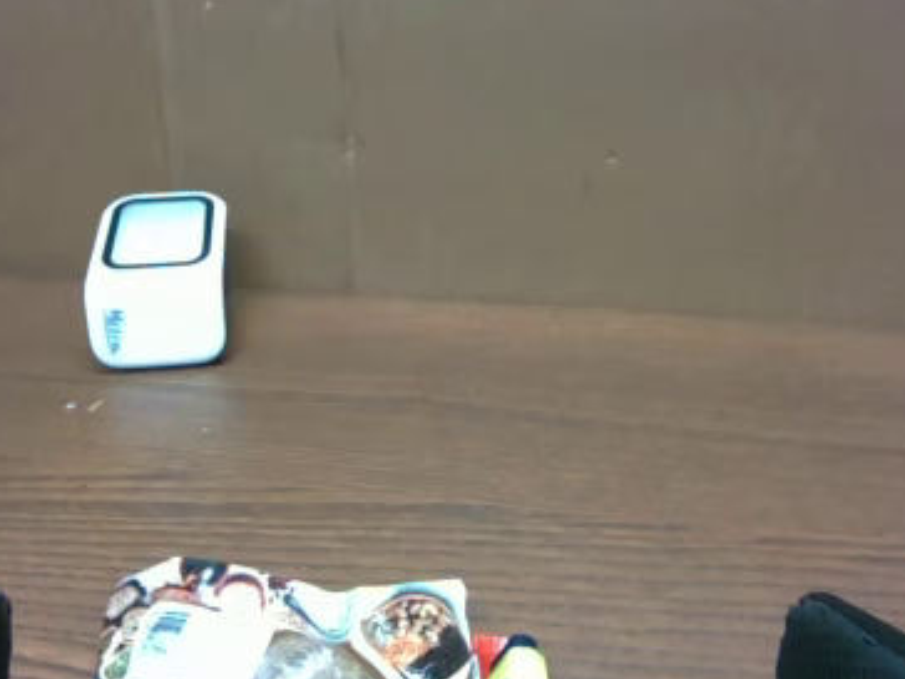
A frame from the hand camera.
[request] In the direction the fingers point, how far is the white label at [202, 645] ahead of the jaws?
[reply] 14.1cm
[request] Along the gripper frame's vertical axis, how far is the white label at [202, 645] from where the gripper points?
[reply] 14.7cm down
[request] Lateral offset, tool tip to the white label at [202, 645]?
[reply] 7.0cm left
